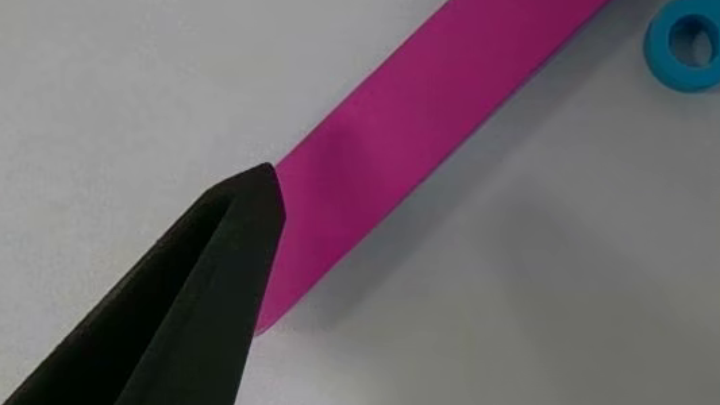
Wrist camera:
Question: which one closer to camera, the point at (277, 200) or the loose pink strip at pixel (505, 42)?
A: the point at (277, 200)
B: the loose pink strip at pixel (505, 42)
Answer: A

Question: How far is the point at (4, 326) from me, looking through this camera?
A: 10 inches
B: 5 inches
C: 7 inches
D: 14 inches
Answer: C

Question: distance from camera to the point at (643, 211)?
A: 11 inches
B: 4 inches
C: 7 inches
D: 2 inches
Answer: C

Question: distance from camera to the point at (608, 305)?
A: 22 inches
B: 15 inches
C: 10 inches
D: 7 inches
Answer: D

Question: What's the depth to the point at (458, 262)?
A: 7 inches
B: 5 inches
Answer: A

